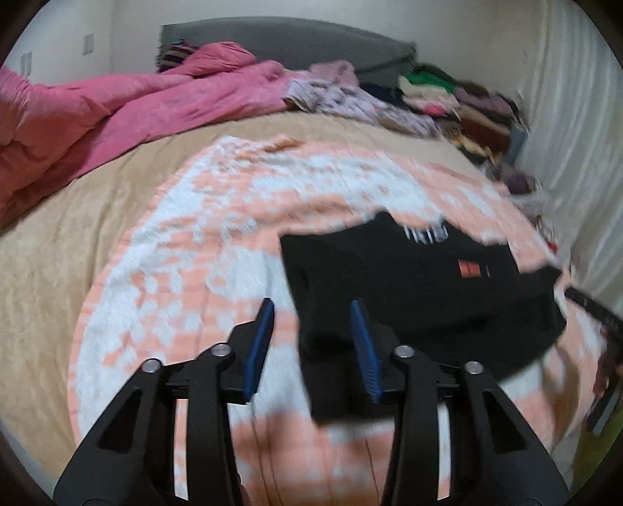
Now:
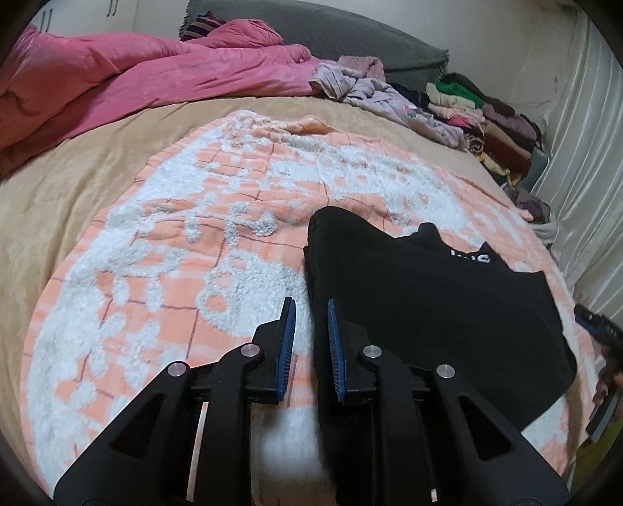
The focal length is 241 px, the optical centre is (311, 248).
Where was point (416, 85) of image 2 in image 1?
[389, 80]
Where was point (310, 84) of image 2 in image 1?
[284, 100]
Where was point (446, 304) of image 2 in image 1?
[393, 268]
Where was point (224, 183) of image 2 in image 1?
[217, 201]
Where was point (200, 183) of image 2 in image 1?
[199, 204]
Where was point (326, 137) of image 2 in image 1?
[297, 151]
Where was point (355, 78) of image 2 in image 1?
[325, 88]
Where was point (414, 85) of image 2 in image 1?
[387, 81]
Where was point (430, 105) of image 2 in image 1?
[404, 98]
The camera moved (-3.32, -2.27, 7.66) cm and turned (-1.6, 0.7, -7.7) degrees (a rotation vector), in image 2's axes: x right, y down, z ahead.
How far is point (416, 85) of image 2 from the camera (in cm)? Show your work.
Match in image 1: (389, 80)
Lens distortion: too large to triangulate
Depth by eye ≈ 143.7 cm
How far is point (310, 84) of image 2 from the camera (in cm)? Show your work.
Match in image 1: (284, 100)
Lens distortion: too large to triangulate
Depth by eye ≈ 69.5 cm
